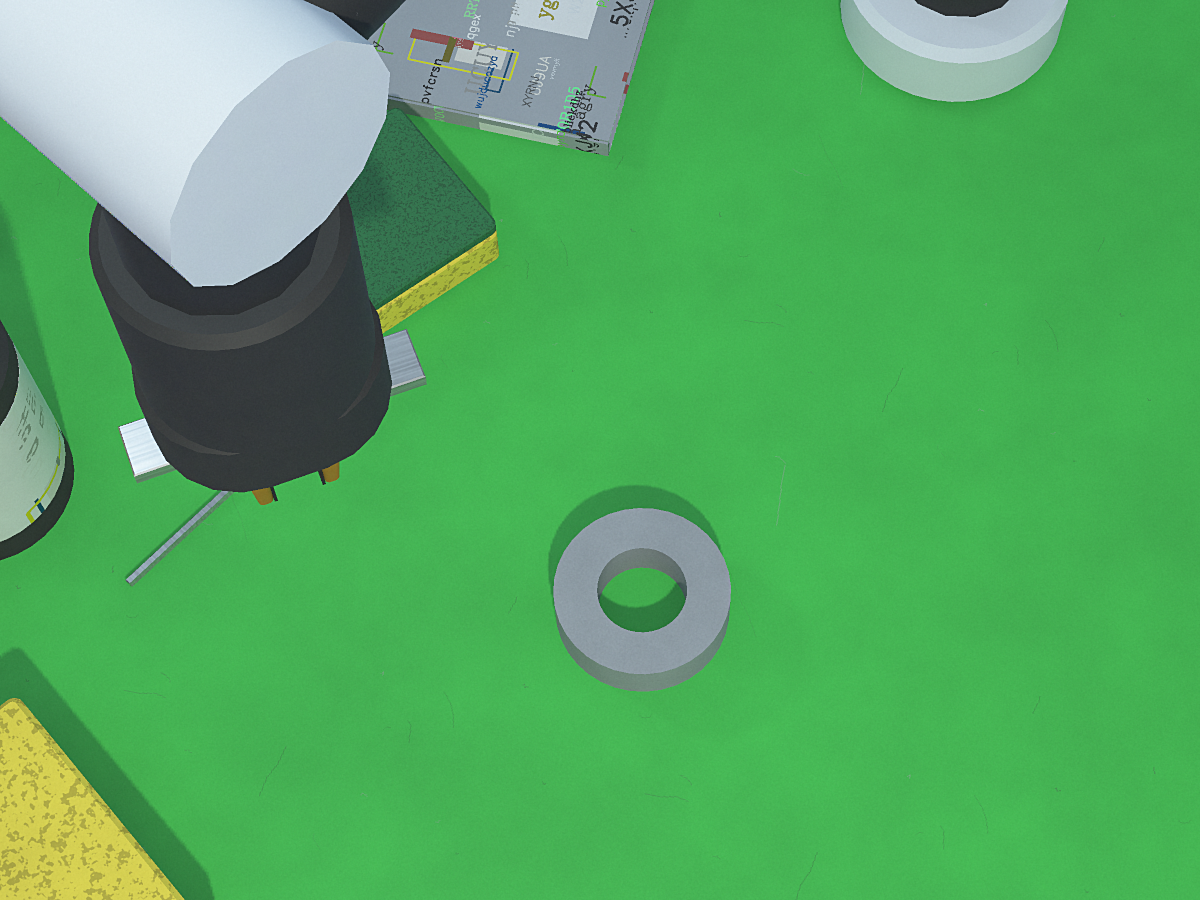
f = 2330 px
the surface at (506, 526) z-depth - 33.9 inches
measured distance the surface at (718, 334) to the surface at (794, 813) - 7.4 inches
the surface at (144, 333) camera depth - 23.3 inches
the surface at (169, 305) distance from lens - 23.3 inches
the surface at (718, 334) distance from lens - 35.1 inches
measured depth of the surface at (794, 813) - 32.0 inches
the surface at (654, 209) depth from viewpoint - 36.0 inches
the surface at (382, 226) depth - 34.8 inches
